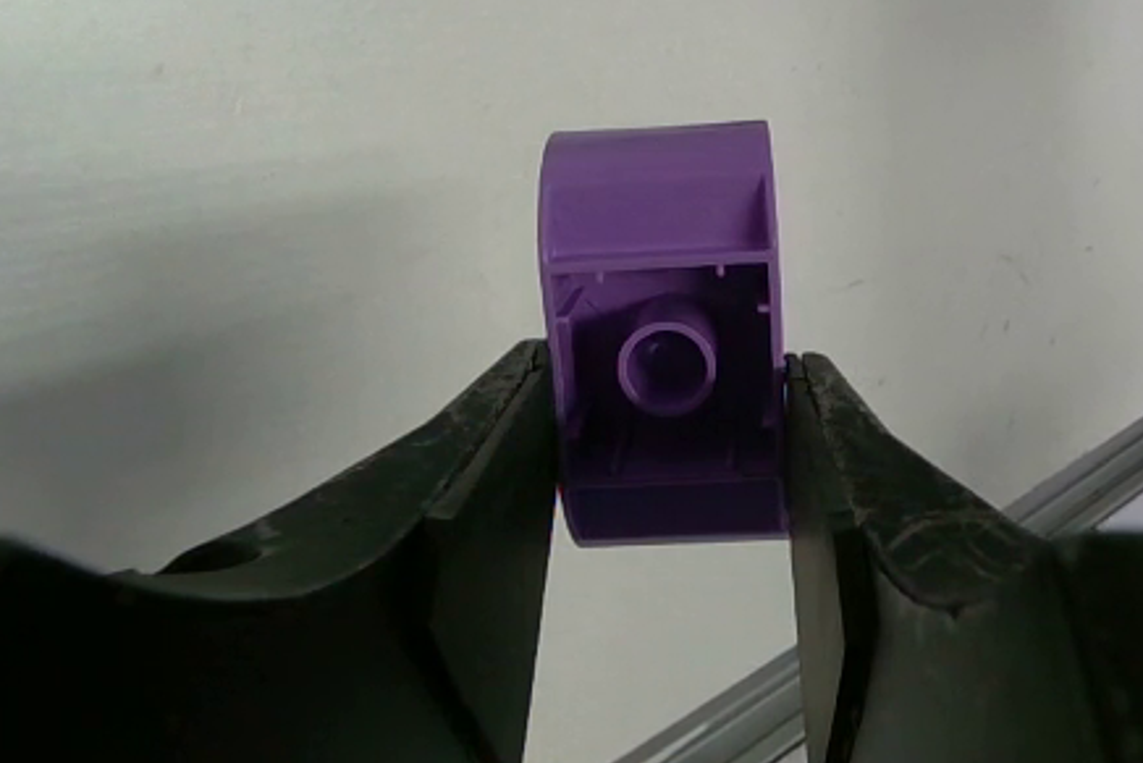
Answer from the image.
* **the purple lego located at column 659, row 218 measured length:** 5.7 cm.
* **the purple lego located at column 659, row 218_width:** 3.2 cm.
